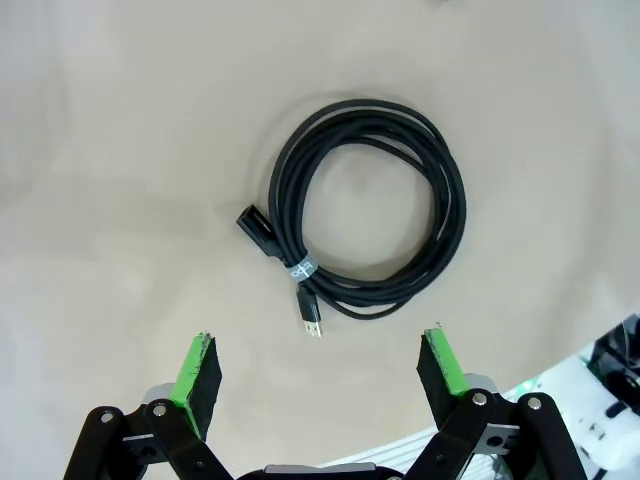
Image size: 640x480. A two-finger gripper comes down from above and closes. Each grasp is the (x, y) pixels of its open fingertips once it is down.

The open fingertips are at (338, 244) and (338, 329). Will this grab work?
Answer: Yes

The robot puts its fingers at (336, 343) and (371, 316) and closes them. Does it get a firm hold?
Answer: No

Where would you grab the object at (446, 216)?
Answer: [[257, 284], [348, 240]]

